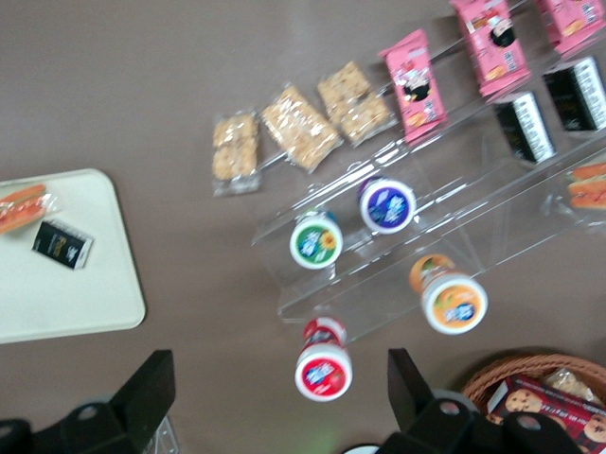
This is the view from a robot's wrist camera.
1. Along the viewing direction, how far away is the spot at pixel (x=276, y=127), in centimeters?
50.7
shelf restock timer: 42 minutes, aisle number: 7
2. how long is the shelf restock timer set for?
the shelf restock timer is set for 42 minutes.
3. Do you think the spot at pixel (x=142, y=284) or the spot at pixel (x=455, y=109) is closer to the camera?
spot at pixel (x=455, y=109)
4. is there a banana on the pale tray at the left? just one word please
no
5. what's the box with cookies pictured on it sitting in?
the box with cookies on it is in a brown wicker basket.
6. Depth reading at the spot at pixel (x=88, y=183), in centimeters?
56.4
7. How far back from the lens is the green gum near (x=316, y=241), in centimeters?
39.0
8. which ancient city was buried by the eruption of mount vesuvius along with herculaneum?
pompeii
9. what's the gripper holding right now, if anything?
nothing
